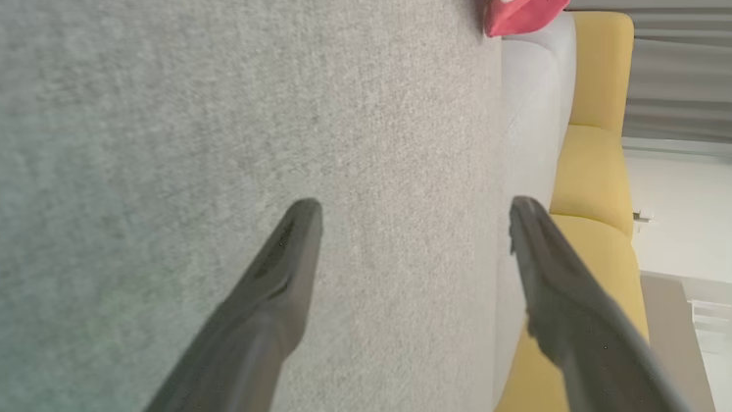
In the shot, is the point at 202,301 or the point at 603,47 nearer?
the point at 202,301

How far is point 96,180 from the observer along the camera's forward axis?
0.087 m

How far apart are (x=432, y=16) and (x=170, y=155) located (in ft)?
0.437

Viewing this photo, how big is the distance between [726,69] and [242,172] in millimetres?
3940

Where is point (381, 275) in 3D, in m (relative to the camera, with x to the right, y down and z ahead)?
(0.006, 0.026, 0.180)

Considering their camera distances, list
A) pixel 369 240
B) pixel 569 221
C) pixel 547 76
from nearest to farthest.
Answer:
pixel 369 240
pixel 547 76
pixel 569 221

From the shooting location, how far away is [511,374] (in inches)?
40.25

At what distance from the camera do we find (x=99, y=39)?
0.271 feet

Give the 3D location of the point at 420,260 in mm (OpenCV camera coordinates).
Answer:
(25, 24, 213)

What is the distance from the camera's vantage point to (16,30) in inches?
2.86

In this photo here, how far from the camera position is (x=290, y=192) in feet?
0.422

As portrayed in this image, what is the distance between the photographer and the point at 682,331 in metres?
1.572

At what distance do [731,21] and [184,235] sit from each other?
3.915 m

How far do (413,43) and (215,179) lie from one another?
0.333 feet

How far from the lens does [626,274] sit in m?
1.400

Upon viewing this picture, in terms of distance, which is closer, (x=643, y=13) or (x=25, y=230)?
(x=25, y=230)

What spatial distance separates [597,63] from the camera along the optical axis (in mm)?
2548

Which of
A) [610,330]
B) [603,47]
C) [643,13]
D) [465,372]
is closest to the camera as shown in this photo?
[610,330]

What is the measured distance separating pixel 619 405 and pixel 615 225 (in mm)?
1843

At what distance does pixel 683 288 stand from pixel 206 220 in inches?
83.99

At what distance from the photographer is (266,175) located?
0.120m

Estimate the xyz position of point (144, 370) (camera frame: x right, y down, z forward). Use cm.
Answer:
(-4.5, 3.3, 10.4)

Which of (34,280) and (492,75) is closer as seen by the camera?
(34,280)
